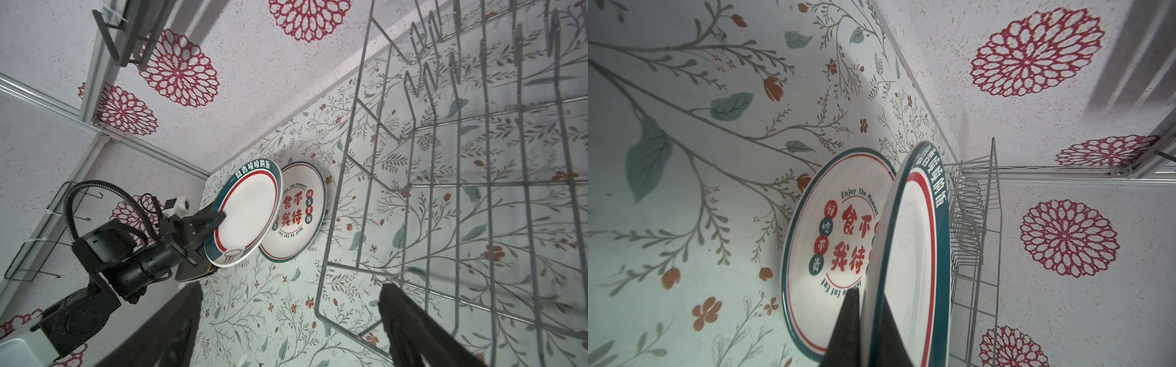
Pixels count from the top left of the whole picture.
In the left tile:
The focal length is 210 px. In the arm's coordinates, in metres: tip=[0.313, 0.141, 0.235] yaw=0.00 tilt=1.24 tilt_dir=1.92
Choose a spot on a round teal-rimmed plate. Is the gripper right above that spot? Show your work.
Round teal-rimmed plate: pixel (248, 209)
Where the gripper would land: (434, 318)
Gap right in the picture ≈ -0.241 m
Gap up in the picture ≈ 0.178 m
Picture right, in the arm's axes = (cos(yaw), sin(yaw)) = (cos(0.00), sin(0.00)) = (1.000, 0.000)
Picture up, in the arm's axes = (-sin(yaw), cos(yaw)) = (0.000, 1.000)
Move = gap right · picture right + gap up · picture up = -0.241 · (1.000, 0.000) + 0.178 · (0.000, 1.000) = (-0.241, 0.178) m
New position = tip + move = (0.313, 0.141) + (-0.241, 0.178) = (0.072, 0.319) m
Distance to move = √((-0.241)² + 0.178²) = 0.300 m
Lined up (within 0.02 m)? 0.300 ≥ 0.02, so no
